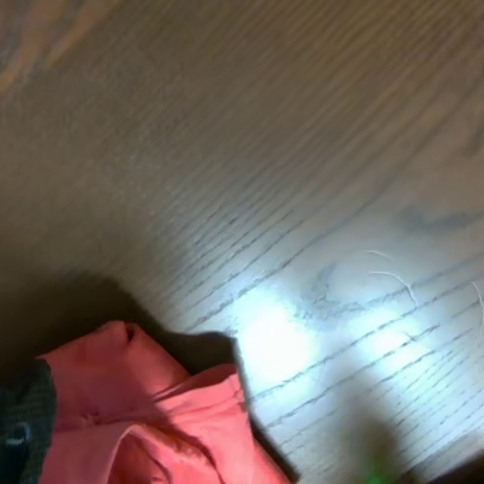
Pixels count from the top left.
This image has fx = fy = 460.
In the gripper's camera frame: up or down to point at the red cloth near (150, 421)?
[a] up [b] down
[b]

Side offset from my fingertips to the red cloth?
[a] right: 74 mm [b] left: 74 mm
[b]

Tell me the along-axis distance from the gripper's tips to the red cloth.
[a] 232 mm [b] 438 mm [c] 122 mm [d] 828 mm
[c]

